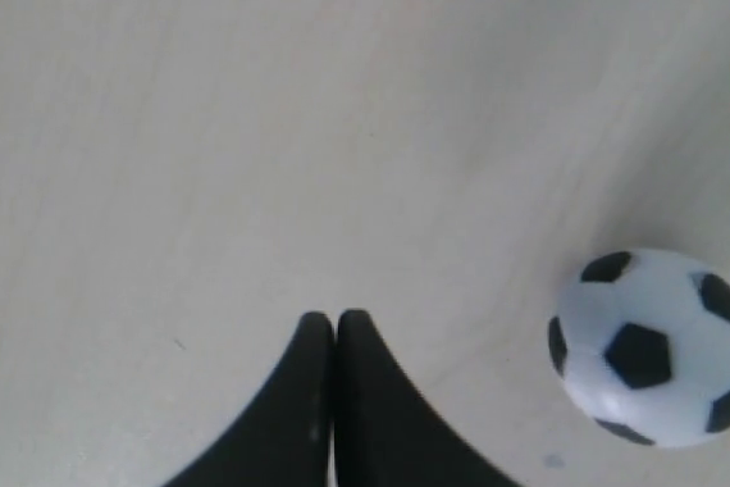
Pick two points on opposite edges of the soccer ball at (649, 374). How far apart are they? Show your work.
True size ≈ 3.3 cm
Opposite edges: (649, 250), (649, 445)
Apparent size = 445 - 250 = 195 px
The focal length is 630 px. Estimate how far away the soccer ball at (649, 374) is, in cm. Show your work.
Distance = focal length * true size / apparent size = 630 * 3.3 / 195 = 10.7 cm
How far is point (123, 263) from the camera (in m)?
0.151
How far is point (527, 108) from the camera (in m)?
0.126
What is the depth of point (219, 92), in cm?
13.4
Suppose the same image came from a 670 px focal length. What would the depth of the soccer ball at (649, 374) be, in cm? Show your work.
Distance = focal length * true size / apparent size = 670 * 3.3 / 195 = 11.3 cm
